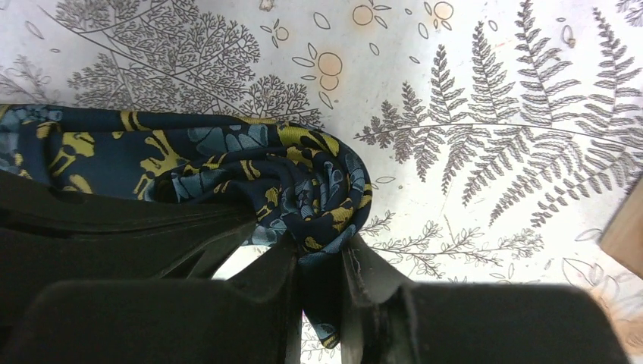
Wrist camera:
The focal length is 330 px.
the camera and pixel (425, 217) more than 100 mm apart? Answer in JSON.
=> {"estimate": true}
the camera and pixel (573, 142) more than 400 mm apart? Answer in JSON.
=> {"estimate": false}
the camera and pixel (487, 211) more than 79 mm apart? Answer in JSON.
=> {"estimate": true}
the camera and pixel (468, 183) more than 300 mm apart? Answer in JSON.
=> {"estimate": false}
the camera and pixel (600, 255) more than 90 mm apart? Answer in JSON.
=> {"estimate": true}
